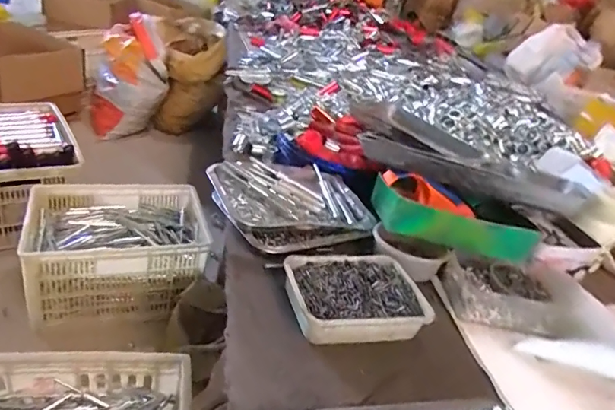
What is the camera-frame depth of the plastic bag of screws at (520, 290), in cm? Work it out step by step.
Opposite edges: (438, 276), (580, 299)
Actual size across the line of sight ≈ 21.0 cm
Size in the image = sqrt((580 - 438)^2 + (299 - 276)^2) = 144 px
Focal length ≈ 450 px
Distance = focal length * actual size / size in the image = 450 * 21.0 / 144 = 65.6 cm
